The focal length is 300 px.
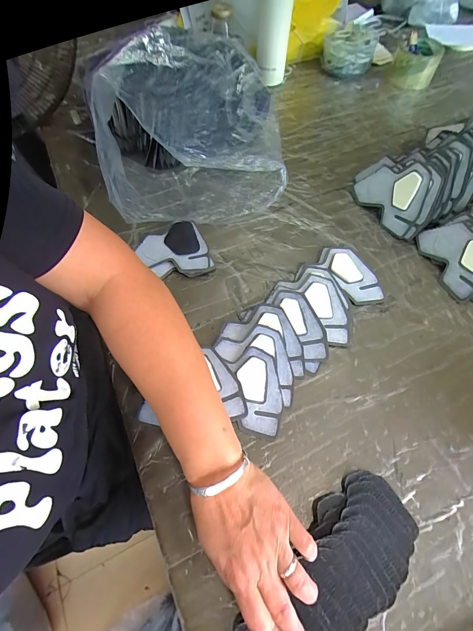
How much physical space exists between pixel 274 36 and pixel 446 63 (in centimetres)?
61.1

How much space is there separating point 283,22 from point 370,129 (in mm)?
323

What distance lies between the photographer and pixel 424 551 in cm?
30.3

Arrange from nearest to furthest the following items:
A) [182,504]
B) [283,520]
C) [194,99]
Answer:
[283,520] → [182,504] → [194,99]

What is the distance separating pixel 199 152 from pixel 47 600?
127.8 cm

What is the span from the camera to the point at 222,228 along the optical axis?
498 mm

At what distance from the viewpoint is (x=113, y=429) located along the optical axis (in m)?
0.372

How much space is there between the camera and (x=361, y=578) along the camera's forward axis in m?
0.281

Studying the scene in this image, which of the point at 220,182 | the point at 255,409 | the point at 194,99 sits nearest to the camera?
the point at 255,409

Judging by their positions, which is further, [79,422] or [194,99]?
[194,99]

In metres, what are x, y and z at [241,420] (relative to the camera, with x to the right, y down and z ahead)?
(0.005, 0.126, 0.361)

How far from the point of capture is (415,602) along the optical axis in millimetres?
285

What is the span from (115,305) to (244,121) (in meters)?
0.420

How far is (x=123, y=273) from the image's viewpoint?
264mm

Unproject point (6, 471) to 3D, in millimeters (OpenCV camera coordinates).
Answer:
(-153, 104, 201)

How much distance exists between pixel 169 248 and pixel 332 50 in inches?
21.01

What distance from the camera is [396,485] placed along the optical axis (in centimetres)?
33.1

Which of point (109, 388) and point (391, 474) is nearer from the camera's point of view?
point (391, 474)

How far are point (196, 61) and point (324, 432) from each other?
52.9 cm

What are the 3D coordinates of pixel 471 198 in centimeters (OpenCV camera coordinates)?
(38.7, -19.3, 49.6)

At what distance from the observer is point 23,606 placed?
807 mm

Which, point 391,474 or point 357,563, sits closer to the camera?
point 357,563

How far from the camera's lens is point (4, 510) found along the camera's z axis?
19.5 cm
